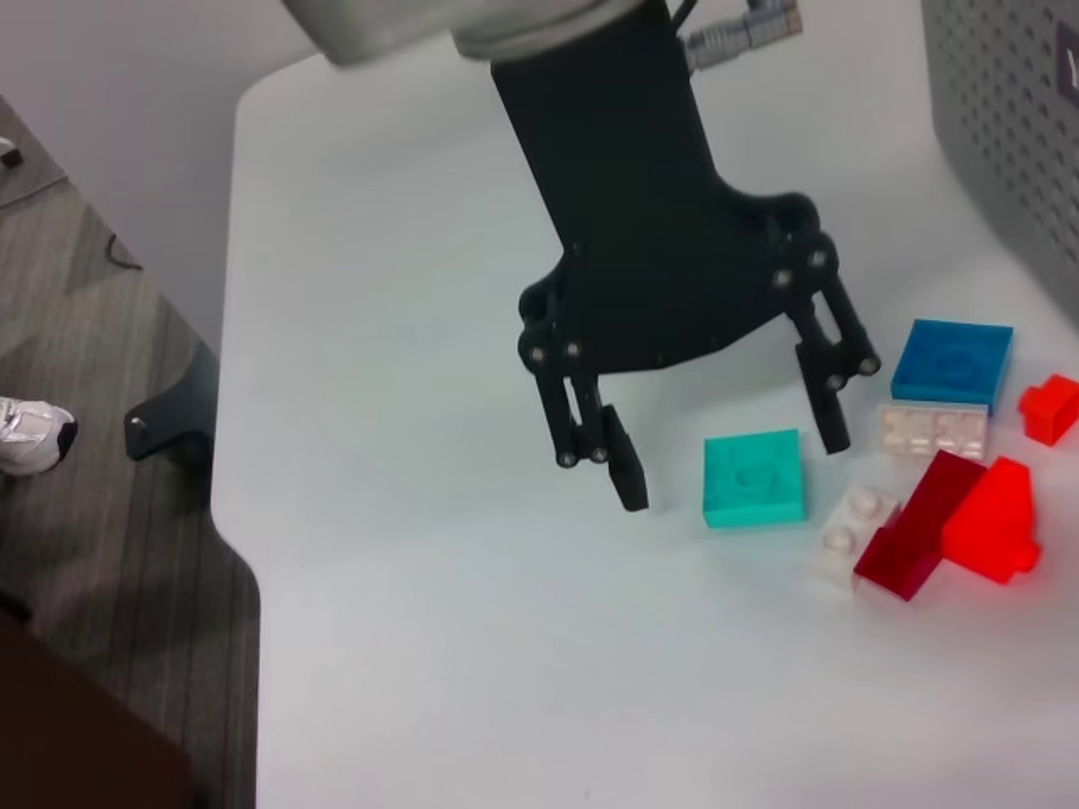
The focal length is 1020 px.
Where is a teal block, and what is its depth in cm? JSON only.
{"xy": [754, 479], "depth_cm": 33.6}
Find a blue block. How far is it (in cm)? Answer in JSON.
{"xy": [953, 359], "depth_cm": 33.7}
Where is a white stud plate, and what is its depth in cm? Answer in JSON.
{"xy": [848, 533], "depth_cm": 31.5}
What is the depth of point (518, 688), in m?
0.33
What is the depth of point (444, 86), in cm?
58.4
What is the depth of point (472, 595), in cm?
35.3
